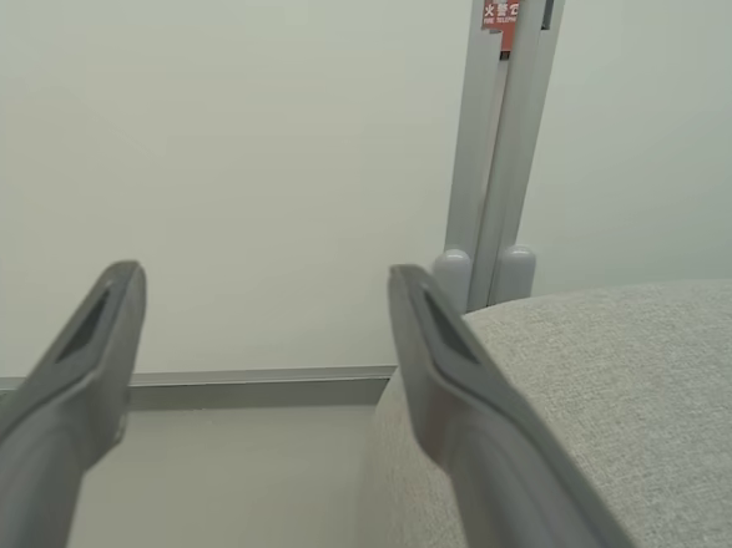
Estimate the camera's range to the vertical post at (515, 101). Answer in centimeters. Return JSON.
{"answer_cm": 62.4}
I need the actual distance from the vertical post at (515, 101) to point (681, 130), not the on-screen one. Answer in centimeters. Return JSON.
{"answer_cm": 17.1}
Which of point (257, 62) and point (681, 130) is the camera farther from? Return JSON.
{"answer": "point (681, 130)"}
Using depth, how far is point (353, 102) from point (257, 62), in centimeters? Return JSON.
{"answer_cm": 10.0}
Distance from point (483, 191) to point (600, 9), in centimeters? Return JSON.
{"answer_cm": 19.1}
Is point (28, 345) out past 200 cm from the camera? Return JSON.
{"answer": false}
